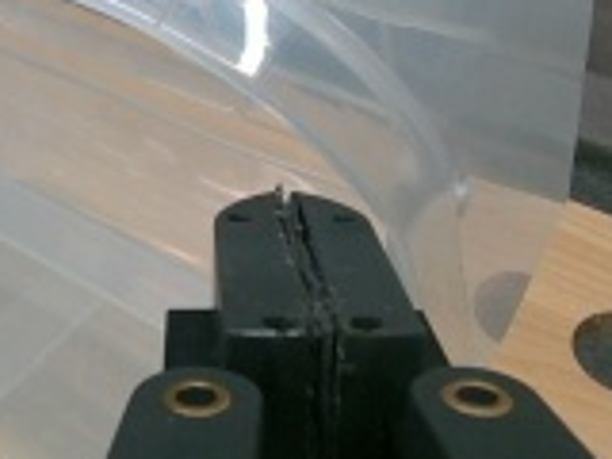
Looking at this photo, what's the depth of the spot at pixel (357, 342)? Reply in plain English. -> Maybe 0.084 m.
How distant is the spot at pixel (200, 422) from the spot at pixel (403, 388)? Reply in plain English. -> 0.024 m
Quick one: depth of the spot at pixel (200, 422)? Reply in plain English. -> It's roughly 0.071 m from the lens.
What's the depth to the spot at pixel (346, 365)? Reply in plain English. -> 0.084 m or so.
How far does the camera sit from the spot at pixel (384, 300)? Reply in plain English. -> That's 0.091 m.
